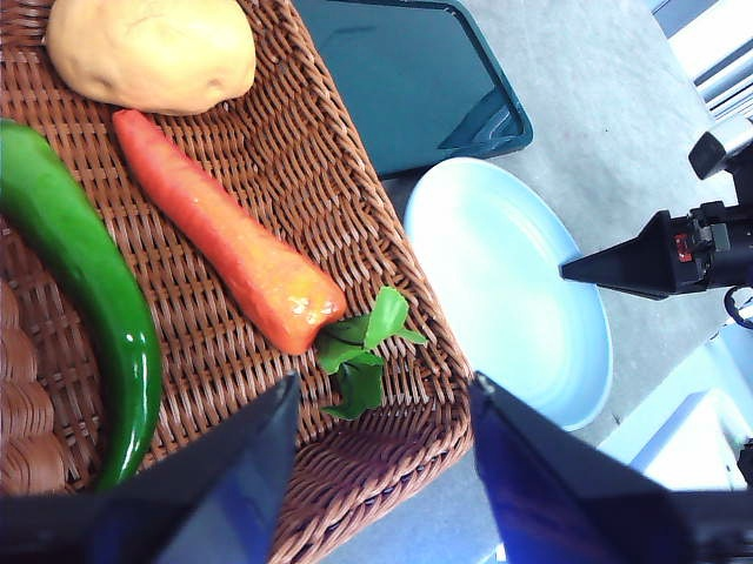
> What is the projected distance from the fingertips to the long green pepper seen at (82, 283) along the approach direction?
About 8.9 cm.
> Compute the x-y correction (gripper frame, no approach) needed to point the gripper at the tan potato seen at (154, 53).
Move the gripper 10.3 cm to the left and 8.3 cm up.
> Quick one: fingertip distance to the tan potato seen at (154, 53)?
That's about 20.2 cm.
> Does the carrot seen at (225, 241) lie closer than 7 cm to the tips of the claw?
Nope.
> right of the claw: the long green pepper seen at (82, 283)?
Nope.
